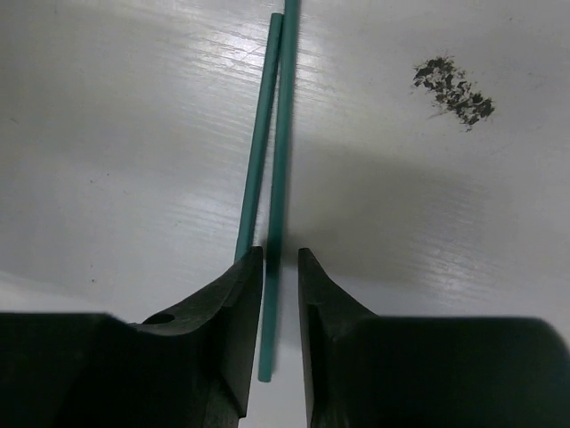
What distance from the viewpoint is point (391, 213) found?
5.35 inches

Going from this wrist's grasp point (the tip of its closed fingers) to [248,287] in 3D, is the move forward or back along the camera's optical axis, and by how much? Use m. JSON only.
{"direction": "back", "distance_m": 0.051}

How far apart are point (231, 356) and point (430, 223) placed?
0.096m

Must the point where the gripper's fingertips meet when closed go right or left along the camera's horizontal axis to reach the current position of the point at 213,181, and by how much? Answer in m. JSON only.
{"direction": "left", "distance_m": 0.026}

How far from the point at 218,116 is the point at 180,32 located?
3.1 centimetres

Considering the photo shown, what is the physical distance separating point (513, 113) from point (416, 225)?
50 millimetres

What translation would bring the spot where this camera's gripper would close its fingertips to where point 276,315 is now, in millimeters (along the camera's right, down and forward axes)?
(-2, 29, 14)

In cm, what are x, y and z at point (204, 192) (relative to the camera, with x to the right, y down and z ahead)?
(-3.7, -0.8, 14.5)

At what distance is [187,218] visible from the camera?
0.151 meters

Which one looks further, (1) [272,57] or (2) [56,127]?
(2) [56,127]

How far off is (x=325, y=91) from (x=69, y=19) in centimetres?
9.7

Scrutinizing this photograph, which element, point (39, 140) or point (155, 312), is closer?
point (39, 140)

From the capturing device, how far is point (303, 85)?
12.3 centimetres

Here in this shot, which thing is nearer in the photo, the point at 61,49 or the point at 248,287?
the point at 248,287

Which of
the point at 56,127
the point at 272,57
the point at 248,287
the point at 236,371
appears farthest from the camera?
the point at 56,127

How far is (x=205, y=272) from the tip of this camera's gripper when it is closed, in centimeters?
3.7

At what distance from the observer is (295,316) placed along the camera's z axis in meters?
0.162

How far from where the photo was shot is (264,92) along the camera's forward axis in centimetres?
12.4

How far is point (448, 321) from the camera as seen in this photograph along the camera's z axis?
0.109 ft

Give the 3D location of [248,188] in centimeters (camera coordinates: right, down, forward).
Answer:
(-1.8, -0.9, 13.8)

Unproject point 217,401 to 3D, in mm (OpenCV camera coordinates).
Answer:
(-14, 36, 66)

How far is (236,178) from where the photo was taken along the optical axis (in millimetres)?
140

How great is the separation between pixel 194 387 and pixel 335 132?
0.097 metres

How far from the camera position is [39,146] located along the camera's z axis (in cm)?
14.8

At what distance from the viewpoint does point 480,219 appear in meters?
0.131

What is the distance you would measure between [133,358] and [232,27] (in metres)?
0.114

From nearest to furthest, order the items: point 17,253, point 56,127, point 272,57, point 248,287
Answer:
point 248,287
point 272,57
point 56,127
point 17,253
